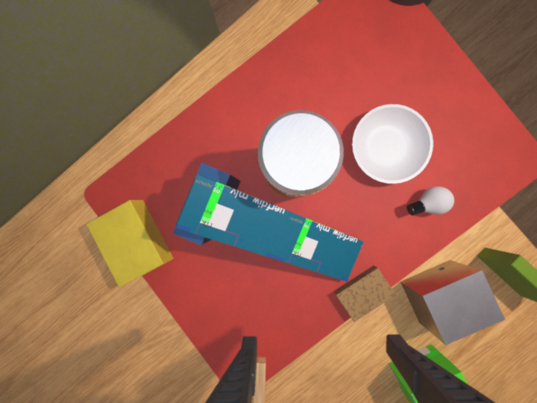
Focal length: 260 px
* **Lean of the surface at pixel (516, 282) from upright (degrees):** 0 degrees
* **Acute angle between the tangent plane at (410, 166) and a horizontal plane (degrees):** 45 degrees
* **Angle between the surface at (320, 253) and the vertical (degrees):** 66 degrees
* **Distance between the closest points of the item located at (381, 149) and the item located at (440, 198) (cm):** 2.2 centimetres
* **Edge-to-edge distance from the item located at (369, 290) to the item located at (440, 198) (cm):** 7.2 centimetres
